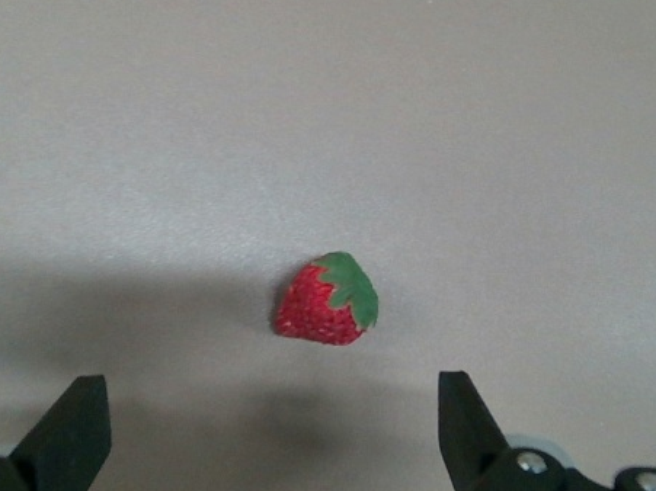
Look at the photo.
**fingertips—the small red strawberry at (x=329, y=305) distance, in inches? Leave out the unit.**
1.4

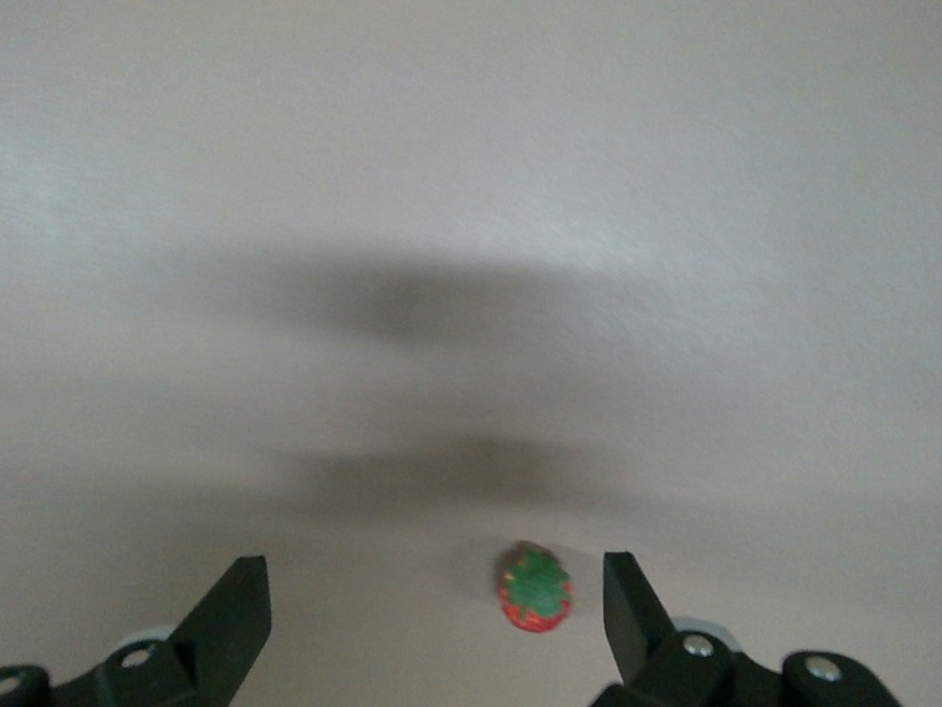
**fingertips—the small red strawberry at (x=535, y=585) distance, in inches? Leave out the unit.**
3.6

